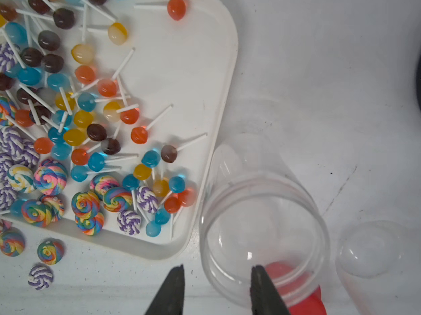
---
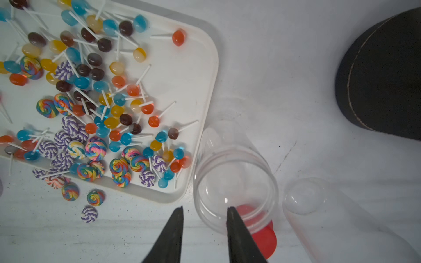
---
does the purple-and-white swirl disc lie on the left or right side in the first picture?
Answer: left
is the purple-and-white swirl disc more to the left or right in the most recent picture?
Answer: left
